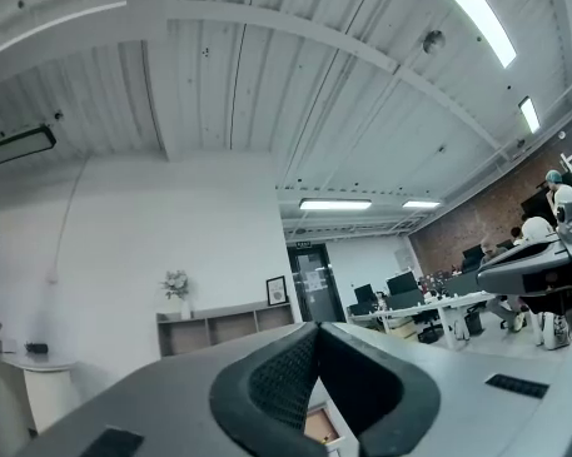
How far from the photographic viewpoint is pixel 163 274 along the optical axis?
1291 mm

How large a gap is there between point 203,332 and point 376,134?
2.781 meters

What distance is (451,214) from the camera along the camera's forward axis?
4.115 m

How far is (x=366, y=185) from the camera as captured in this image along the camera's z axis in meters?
3.160

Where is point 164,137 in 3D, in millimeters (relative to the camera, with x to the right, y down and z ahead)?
(-1112, -815, 1502)

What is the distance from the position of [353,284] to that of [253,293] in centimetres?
377.5

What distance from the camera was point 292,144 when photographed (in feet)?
7.086

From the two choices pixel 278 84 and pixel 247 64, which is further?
pixel 278 84

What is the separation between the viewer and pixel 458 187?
11.765 ft

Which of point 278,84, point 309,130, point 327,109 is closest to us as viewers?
point 278,84

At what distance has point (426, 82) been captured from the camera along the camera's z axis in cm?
122.8

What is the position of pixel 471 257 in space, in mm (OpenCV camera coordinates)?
(4357, 676, 3152)

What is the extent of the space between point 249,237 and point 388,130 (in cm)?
217.2

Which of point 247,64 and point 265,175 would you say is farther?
point 265,175

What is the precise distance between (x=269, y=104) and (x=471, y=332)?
13.923 feet

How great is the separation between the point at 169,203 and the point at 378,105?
2307 millimetres

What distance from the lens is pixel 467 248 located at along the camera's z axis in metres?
3.646

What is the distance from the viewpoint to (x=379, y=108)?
1759mm

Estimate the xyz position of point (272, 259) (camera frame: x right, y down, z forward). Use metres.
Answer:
(-0.117, 0.260, 1.561)

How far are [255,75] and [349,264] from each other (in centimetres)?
449.1

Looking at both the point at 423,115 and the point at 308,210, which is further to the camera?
the point at 308,210

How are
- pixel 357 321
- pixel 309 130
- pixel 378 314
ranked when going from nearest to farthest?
1. pixel 309 130
2. pixel 378 314
3. pixel 357 321

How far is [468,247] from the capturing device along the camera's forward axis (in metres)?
3.608
